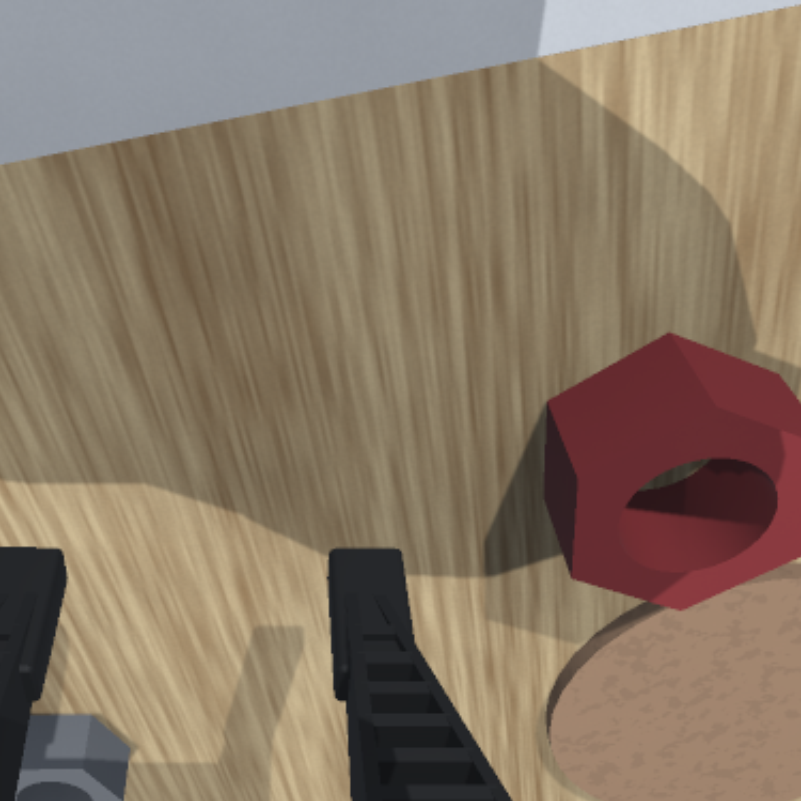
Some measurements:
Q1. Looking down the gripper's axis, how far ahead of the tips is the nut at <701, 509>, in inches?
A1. 1.0 in

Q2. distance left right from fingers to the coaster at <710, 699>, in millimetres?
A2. Right: 104 mm

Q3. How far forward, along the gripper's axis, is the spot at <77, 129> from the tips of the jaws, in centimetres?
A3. 3.5 cm

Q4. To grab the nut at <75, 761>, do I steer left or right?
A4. Left

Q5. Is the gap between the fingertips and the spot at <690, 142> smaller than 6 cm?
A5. No

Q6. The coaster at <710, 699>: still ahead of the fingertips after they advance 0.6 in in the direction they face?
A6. Yes

